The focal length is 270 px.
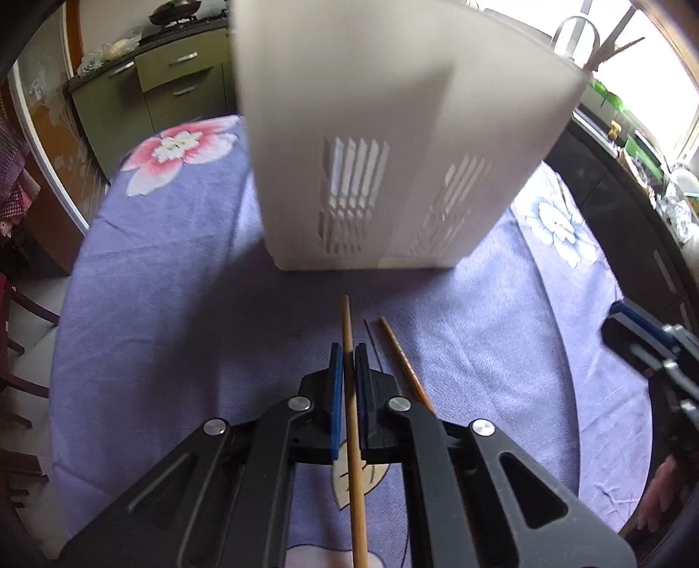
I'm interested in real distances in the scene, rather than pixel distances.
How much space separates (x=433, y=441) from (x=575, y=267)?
27.4 centimetres

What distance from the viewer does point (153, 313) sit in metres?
0.141

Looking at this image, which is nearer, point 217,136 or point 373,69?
point 373,69

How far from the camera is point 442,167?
0.326 ft

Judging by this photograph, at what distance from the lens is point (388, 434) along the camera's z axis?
0.071 m

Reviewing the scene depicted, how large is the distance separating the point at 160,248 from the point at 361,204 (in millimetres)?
153

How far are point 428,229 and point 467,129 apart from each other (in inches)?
2.53

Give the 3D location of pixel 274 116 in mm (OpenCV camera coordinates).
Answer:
(-24, -57, 74)

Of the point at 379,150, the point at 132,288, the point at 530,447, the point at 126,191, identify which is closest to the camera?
the point at 379,150

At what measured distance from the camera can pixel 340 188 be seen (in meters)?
0.108

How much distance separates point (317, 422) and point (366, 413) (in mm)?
16

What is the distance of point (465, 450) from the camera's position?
0.063m

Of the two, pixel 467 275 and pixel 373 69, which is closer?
pixel 373 69

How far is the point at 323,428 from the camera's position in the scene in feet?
0.245

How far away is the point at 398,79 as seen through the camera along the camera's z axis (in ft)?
0.212

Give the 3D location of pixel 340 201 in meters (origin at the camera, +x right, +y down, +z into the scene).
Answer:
(-0.003, -0.037, 0.115)

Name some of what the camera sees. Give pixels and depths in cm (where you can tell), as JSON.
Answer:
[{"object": "white utensil holder", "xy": [393, 144], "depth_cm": 8.9}, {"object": "pale wooden chopstick", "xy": [353, 437]}]

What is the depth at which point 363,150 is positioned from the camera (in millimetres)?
91
